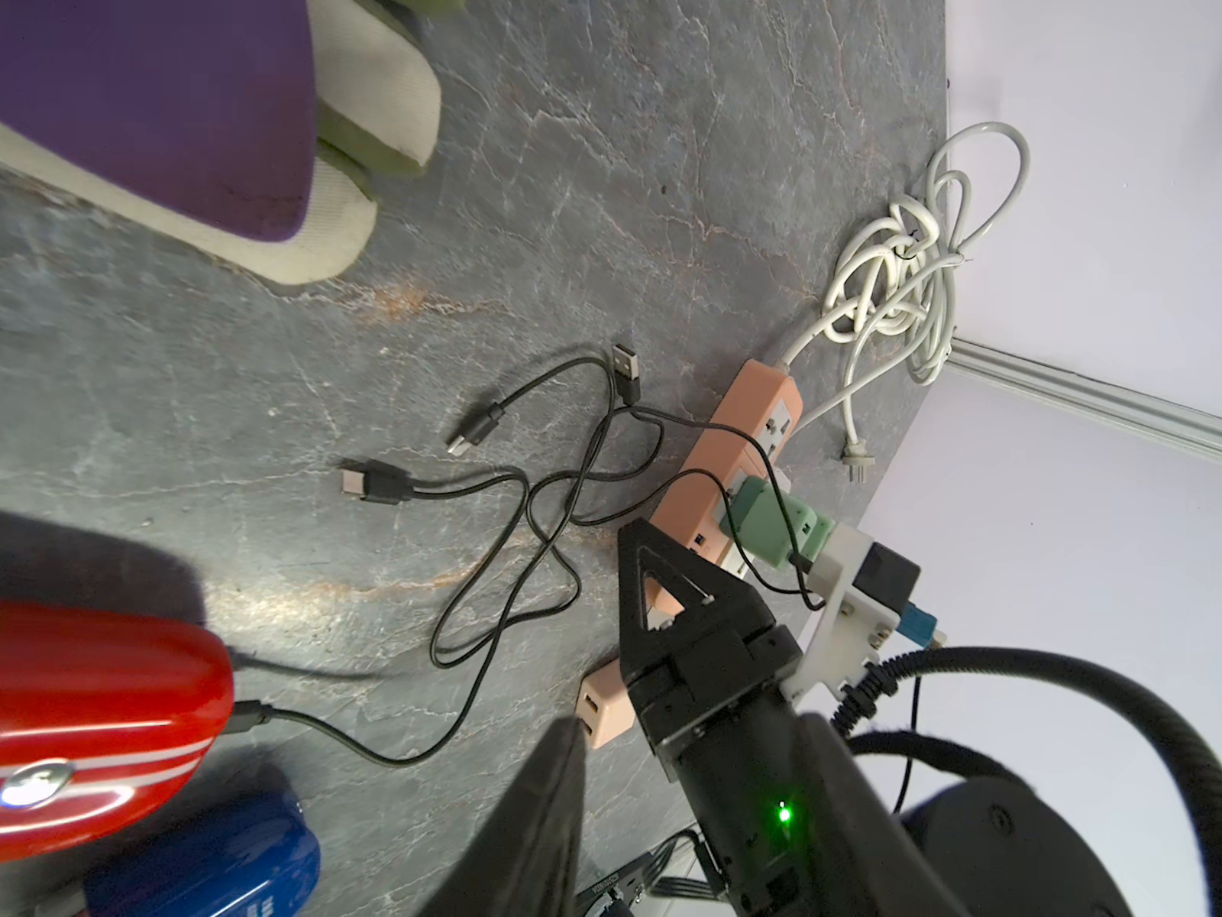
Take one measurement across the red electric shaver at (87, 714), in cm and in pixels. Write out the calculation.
Actual size ≈ 5.6 cm
Edges: (87, 610), (87, 843)
Apparent size = 843 - 610 = 233 px
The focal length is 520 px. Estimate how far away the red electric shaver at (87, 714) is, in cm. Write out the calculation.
Distance from the camera = focal length * actual size / apparent size = 520 * 5.6 / 233 = 12.5 cm
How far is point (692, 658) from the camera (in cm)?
19.5
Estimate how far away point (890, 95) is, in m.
0.35
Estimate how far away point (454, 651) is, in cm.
24.1
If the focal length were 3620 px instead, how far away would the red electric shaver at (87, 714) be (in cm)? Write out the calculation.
Distance from the camera = focal length * actual size / apparent size = 3620 * 5.6 / 233 = 87.0 cm
